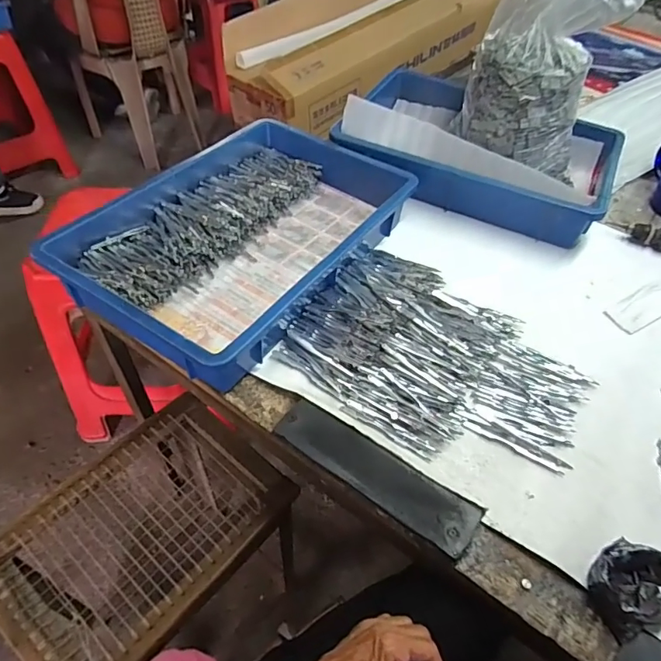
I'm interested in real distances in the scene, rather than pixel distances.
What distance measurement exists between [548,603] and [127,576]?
470 millimetres

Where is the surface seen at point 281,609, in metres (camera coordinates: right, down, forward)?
(-0.102, 0.582, 1.001)

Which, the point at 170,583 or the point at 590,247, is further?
the point at 590,247

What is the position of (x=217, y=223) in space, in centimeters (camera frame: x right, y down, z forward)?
(-14.9, -14.0, 66.2)

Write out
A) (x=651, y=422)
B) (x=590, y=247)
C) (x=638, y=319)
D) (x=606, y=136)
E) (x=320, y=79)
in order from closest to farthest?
1. (x=651, y=422)
2. (x=638, y=319)
3. (x=590, y=247)
4. (x=606, y=136)
5. (x=320, y=79)

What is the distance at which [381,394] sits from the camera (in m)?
0.533

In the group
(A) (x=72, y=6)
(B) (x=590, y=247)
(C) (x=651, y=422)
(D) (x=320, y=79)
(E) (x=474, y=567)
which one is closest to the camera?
(E) (x=474, y=567)

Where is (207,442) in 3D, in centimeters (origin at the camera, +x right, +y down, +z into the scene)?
(-17.7, 16.3, 70.8)

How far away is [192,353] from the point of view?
19.19 inches

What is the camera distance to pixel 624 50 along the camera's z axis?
61.98 inches

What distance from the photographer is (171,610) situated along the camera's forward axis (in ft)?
1.827

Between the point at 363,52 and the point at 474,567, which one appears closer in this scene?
the point at 474,567

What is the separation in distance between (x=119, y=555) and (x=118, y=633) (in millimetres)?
87

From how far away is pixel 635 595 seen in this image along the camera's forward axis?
395 millimetres

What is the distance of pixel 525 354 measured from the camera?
23.47 inches

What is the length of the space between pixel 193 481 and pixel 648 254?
2.512 ft

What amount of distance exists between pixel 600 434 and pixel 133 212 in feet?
2.110

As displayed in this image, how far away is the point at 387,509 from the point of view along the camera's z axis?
45.1cm

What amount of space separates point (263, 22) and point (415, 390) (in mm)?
1257

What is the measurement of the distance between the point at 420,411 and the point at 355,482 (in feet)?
0.352

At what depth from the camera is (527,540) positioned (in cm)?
44.0

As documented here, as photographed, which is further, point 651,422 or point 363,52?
point 363,52

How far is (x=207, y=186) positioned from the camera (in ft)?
2.423
